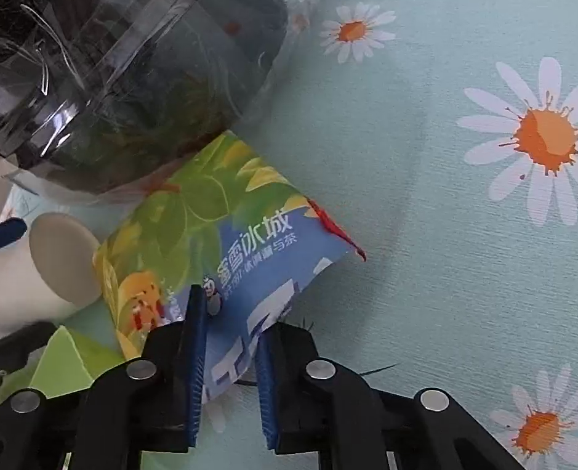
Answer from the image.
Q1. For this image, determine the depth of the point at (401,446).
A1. 7.3 cm

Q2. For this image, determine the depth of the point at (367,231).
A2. 12.9 cm

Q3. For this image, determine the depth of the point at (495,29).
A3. 12.3 cm

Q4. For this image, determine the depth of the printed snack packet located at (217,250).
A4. 11.9 cm

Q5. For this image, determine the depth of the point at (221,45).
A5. 12.0 cm

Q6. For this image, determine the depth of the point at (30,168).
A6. 12.8 cm

